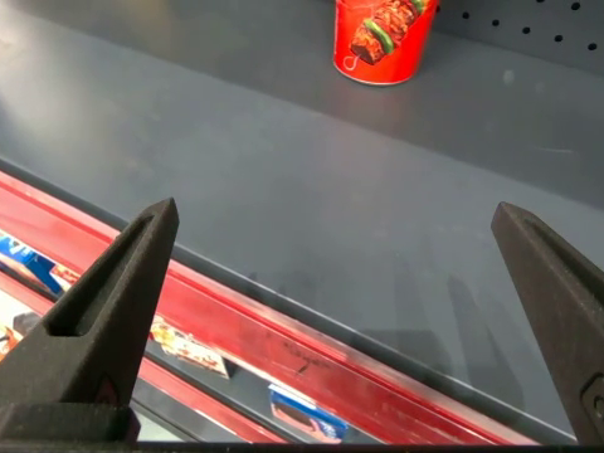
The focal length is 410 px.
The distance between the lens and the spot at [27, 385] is 6.5 cm.
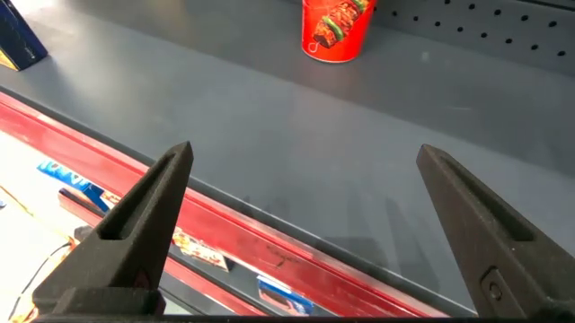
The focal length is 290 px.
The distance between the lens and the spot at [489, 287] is 7.8 cm.
